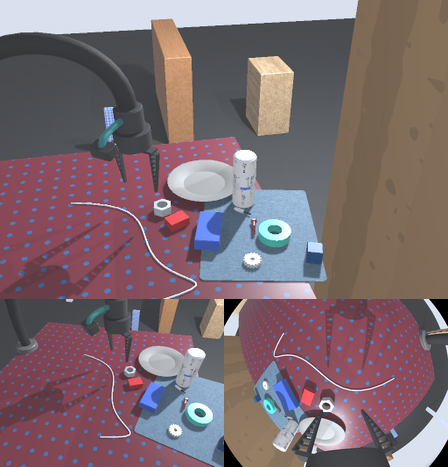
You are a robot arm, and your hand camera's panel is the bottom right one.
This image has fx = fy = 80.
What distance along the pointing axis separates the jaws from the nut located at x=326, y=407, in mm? About 61 millimeters.
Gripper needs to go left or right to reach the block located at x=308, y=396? I'm going with left.
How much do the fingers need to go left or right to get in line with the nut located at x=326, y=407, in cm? Estimate: 4 centimeters left.
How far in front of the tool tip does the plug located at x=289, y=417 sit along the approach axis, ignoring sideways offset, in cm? I'd say 7 centimeters.
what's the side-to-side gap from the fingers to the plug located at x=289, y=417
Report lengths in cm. That's 20 centimeters left.
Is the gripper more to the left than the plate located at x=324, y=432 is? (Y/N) N
